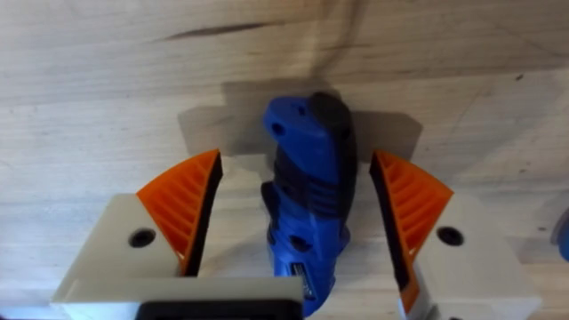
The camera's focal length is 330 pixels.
the point at (x=538, y=209) vs the screwdriver near (x=307, y=178), which is further away -> Out of the point at (x=538, y=209) and the screwdriver near (x=307, y=178), the one further from the camera is the point at (x=538, y=209).
Work out how far the point at (x=117, y=42) is from the camera's viewpoint. Roughly is fine. -> The distance between the lens and the point at (x=117, y=42) is 168mm.
How far away from the viewer does the point at (x=284, y=145) sit? Roughly is fine. -> The camera is separated from the point at (x=284, y=145) by 184mm.
